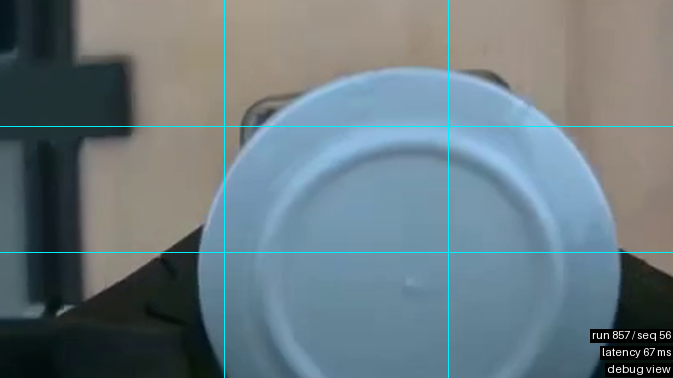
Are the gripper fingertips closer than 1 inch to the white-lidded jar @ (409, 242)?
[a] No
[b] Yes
[a] No
